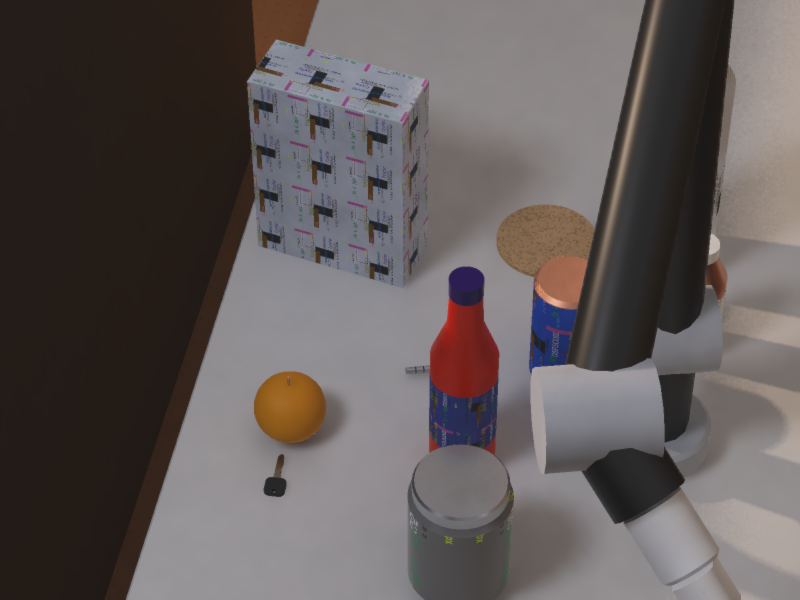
Estimate the distance that separates pixel (382,194) and the jar at pixel (459,525). (in m)
Answer:
0.40
How much extra distance from the camera does the coaster at pixel (543,236) have compared with the bottle at pixel (464,369)? (in m)
Answer:
0.31
Tell me the distance from the viewpoint to the jar at pixel (459,525). (in m)
Answer:
1.85
Find the distance between pixel (737,237) and the camera. (in m)
Answer:
2.25
How far from the camera would you say the box at pixel (340,161) is? (in m)
Answer:
2.11
which one is more distant pixel (177,419) or pixel (382,194)
Answer:
pixel (177,419)
What's the distance to pixel (303,132) from the camera position? (in m)
Answer:
2.10
